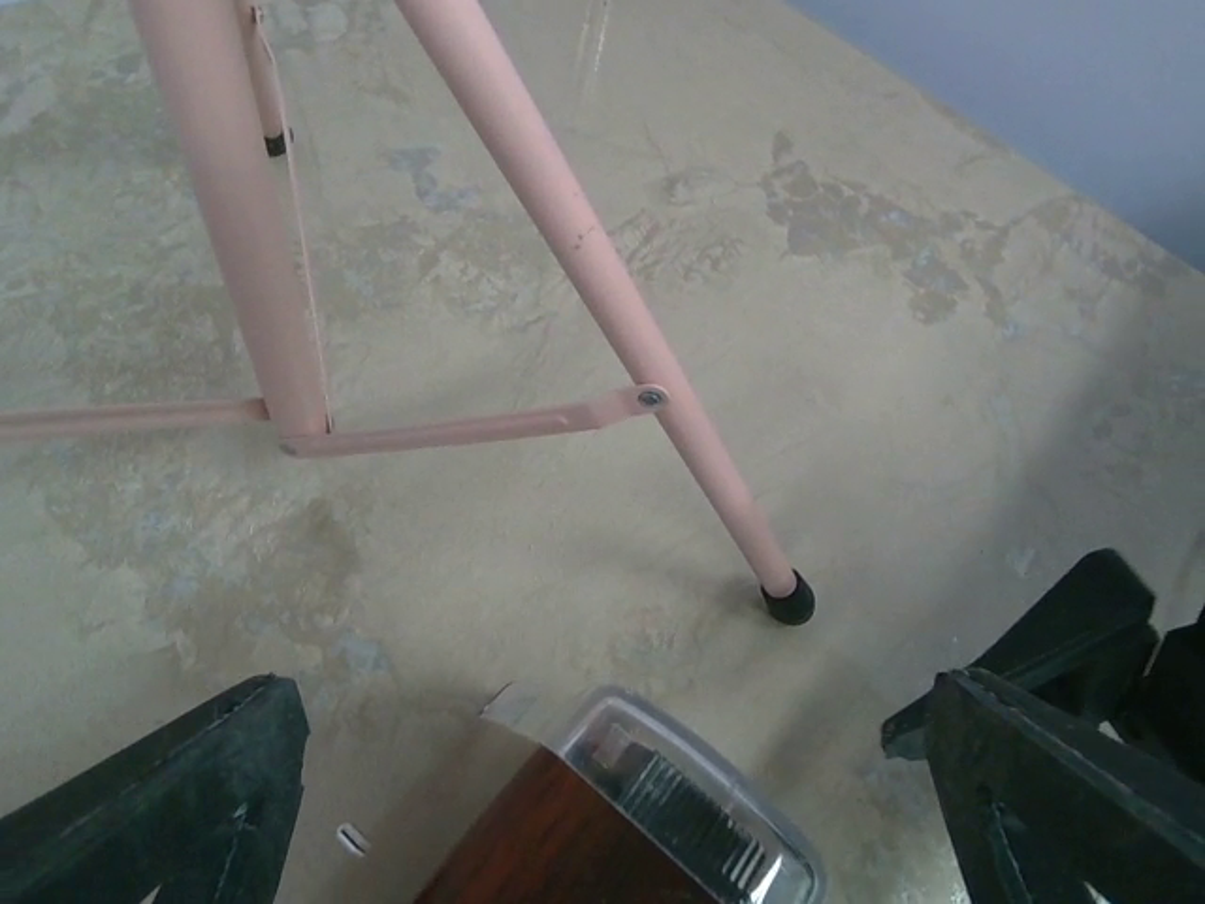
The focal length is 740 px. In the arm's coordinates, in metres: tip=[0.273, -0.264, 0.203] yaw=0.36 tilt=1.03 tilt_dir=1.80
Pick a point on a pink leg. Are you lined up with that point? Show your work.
Pink leg: pixel (191, 36)
Going straight down, the gripper lands at: (506, 847)
Gap right in the picture ≈ -0.084 m
Gap up in the picture ≈ 0.123 m
Picture right, in the arm's axes = (cos(yaw), sin(yaw)) = (cos(0.36), sin(0.36)) = (0.936, 0.352)
Picture up, in the arm's axes = (-sin(yaw), cos(yaw)) = (-0.352, 0.936)
Move = gap right · picture right + gap up · picture up = -0.084 · (0.936, 0.352) + 0.123 · (-0.352, 0.936) = (-0.122, 0.086) m
Goal = tip + move = (0.273, -0.264) + (-0.122, 0.086) = (0.151, -0.178) m
Length of the move = √((-0.122)² + 0.086²) = 0.149 m
Lined up (within 0.02 m)? 0.149 ≥ 0.02, so no
